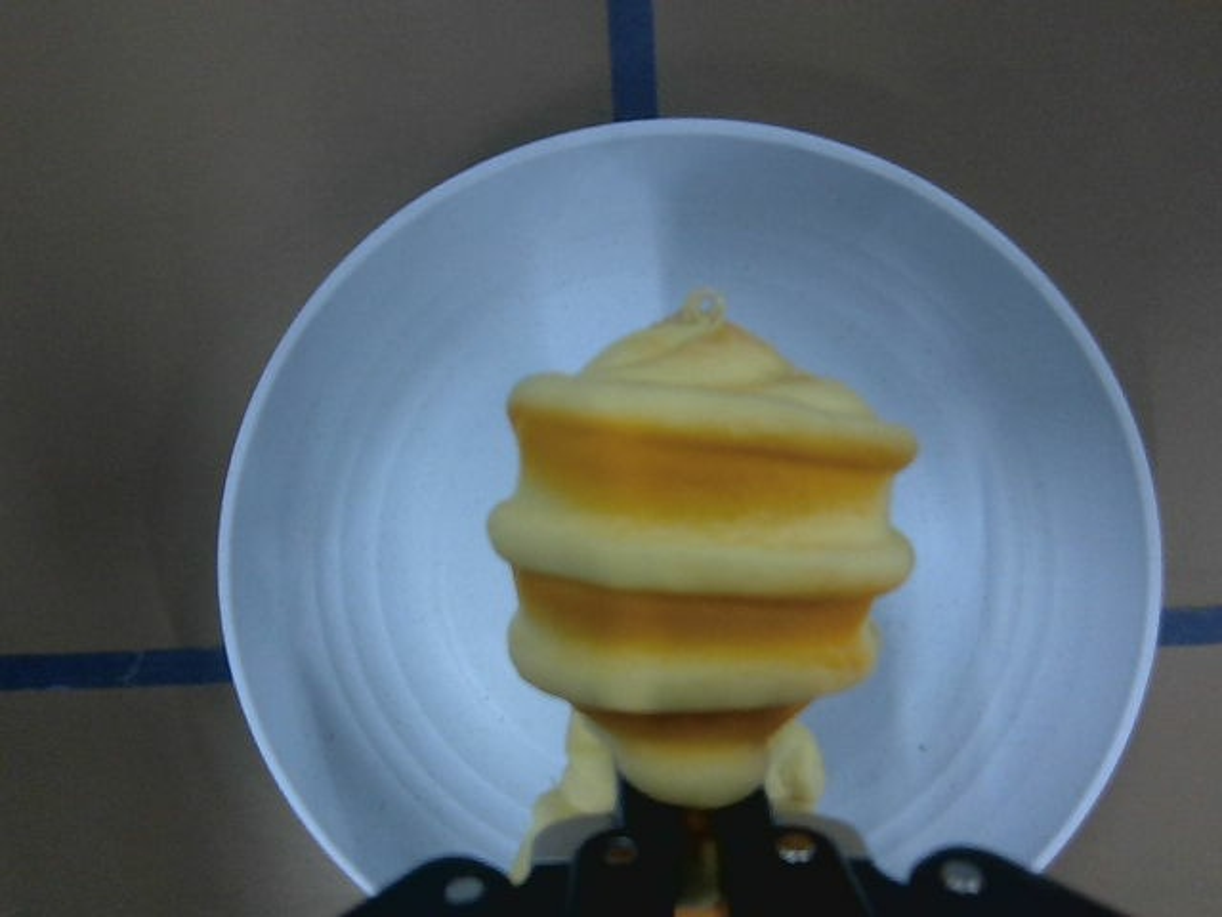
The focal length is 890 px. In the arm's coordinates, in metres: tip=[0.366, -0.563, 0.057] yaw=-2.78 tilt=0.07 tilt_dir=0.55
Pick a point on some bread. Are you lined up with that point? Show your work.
Bread: at (707, 554)
Going straight down, the gripper lands at: (680, 778)
Offset right in the image ≈ 0.004 m
Offset up in the image ≈ 0.049 m
Image right, in the arm's axes = (cos(yaw), sin(yaw)) = (cos(-2.78), sin(-2.78)) = (-0.935, -0.354)
Image up, in the arm's axes = (-sin(yaw), cos(yaw)) = (0.354, -0.935)
Move = offset right × image right + offset up × image up = 0.004 × (-0.935, -0.354) + 0.049 × (0.354, -0.935) = (0.014, -0.047) m
New position = tip + move = (0.366, -0.563) + (0.014, -0.047) = (0.380, -0.610) m
Distance to move = √(0.014² + (-0.047)²) = 0.049 m
Lined up (within 0.02 m)? 0.049 ≥ 0.02, so no
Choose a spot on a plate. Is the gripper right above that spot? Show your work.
Plate: at (361, 574)
Going straight down, the gripper lands at: (680, 778)
Offset right in the image ≈ -0.076 m
Offset up in the image ≈ 0.025 m
Image right, in the arm's axes = (cos(yaw), sin(yaw)) = (cos(-2.78), sin(-2.78)) = (-0.935, -0.354)
Image up, in the arm's axes = (-sin(yaw), cos(yaw)) = (0.354, -0.935)
Move = offset right × image right + offset up × image up = -0.076 × (-0.935, -0.354) + 0.025 × (0.354, -0.935) = (0.080, 0.004) m
New position = tip + move = (0.366, -0.563) + (0.080, 0.004) = (0.446, -0.559) m
Distance to move = √(0.080² + 0.004²) = 0.080 m
Lined up (within 0.02 m)? 0.080 ≥ 0.02, so no
